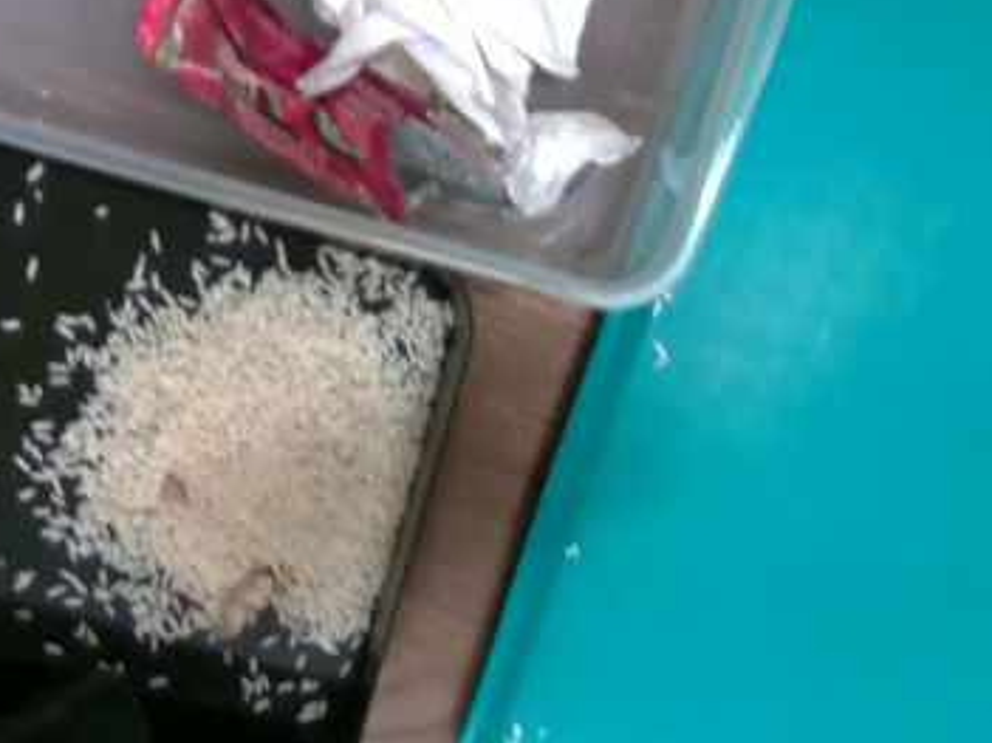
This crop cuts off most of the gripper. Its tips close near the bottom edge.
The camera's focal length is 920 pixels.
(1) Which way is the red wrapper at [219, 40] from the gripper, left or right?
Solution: left
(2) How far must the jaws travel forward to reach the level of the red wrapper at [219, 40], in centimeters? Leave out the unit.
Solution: 19.7
